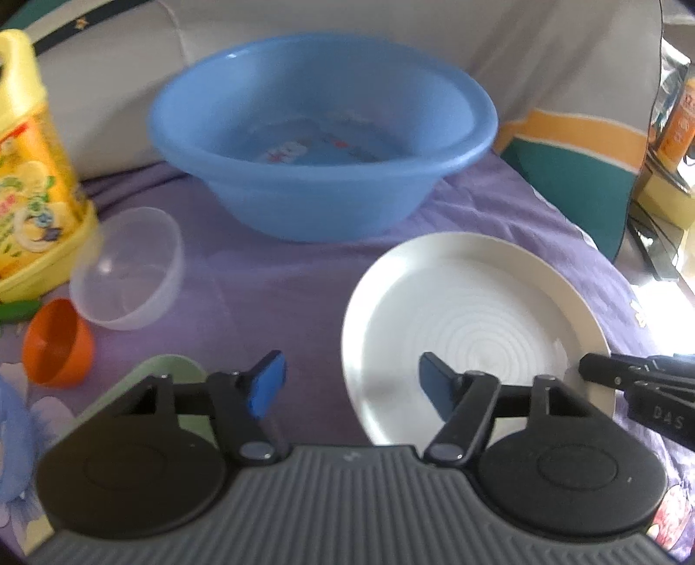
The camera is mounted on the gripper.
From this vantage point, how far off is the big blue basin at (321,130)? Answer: 330 mm.
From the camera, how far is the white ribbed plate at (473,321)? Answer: 183 mm.
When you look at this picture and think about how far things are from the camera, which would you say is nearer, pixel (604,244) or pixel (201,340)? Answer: Pixel (201,340).
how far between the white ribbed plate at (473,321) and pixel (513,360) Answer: 35 mm.
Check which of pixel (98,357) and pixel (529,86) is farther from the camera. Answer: Pixel (529,86).
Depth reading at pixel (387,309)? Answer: 183 mm.
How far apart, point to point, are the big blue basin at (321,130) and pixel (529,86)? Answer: 315 mm.
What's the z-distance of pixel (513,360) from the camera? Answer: 171 mm.
